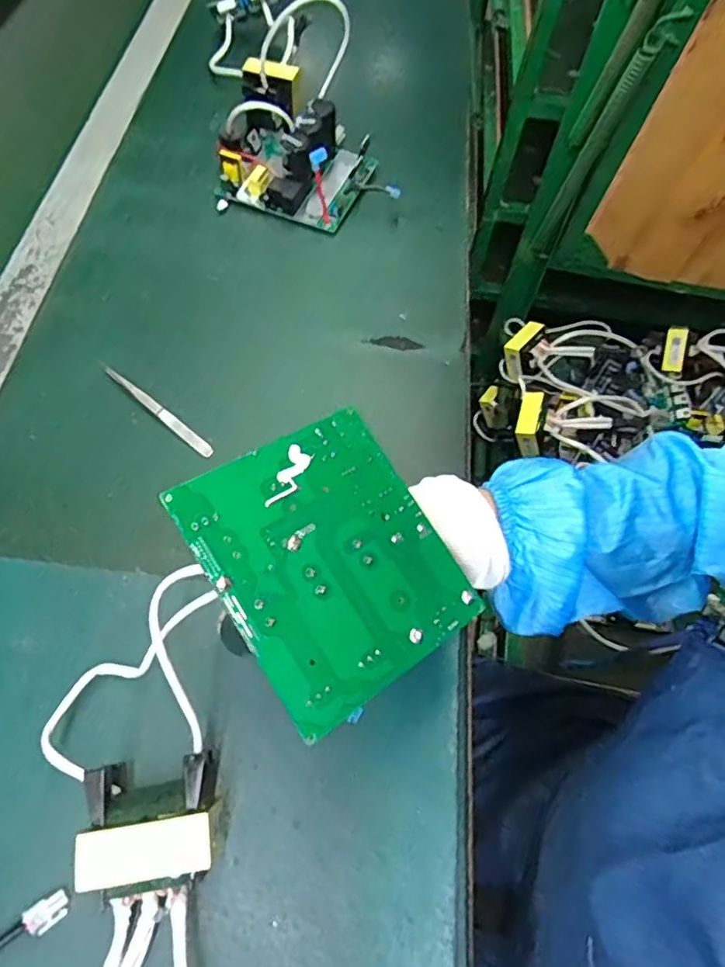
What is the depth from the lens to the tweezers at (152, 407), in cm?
49.1
